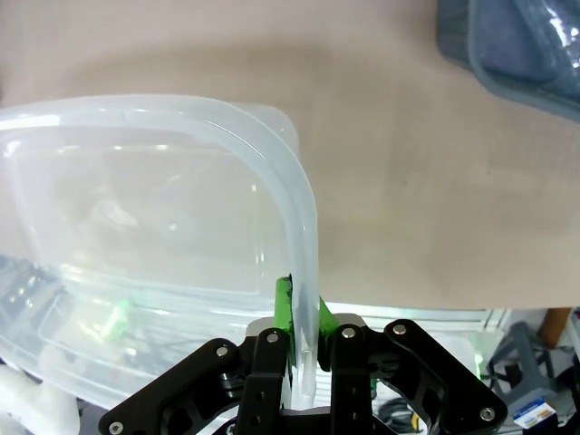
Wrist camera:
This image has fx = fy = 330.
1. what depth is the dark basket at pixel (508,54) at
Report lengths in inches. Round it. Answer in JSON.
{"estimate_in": 8}
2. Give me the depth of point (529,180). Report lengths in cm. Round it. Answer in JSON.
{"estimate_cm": 26}
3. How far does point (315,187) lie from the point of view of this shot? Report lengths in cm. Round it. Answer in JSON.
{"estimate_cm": 31}
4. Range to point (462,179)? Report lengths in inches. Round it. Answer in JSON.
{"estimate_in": 11}
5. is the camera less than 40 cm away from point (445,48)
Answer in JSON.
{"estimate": true}
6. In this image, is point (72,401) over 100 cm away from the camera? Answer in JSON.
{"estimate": false}
